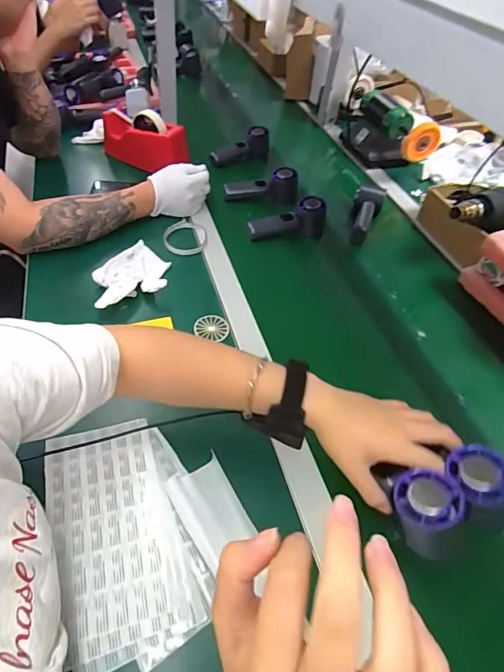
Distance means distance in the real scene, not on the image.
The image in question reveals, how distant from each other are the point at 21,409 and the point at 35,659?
159 millimetres

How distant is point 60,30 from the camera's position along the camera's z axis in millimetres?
907

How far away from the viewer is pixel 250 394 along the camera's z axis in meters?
0.414

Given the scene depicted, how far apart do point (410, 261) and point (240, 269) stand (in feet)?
1.137

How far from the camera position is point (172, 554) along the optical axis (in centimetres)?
44.0

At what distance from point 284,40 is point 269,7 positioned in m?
0.047

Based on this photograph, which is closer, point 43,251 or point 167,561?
point 167,561

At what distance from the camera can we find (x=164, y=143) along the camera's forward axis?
0.800m

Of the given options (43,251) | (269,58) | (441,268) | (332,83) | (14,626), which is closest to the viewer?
(14,626)

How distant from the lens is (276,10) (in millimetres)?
352

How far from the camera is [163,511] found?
0.460m

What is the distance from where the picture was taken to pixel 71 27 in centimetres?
91.9

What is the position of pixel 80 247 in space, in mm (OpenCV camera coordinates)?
(-305, -160, 695)

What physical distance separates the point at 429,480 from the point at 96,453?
346 millimetres

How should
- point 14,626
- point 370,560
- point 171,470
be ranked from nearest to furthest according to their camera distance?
point 370,560
point 14,626
point 171,470

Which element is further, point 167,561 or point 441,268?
point 441,268

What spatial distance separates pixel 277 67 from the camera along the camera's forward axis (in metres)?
1.222

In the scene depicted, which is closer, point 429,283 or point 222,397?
point 222,397

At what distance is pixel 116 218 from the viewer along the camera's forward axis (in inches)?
27.24

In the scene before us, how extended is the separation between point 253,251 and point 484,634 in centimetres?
68.3

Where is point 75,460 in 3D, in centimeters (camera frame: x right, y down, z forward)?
(-20.2, 13.9, 47.5)

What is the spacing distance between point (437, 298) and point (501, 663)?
49.3 centimetres

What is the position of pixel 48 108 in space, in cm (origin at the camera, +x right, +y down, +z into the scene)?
(-38.3, -42.9, 70.5)
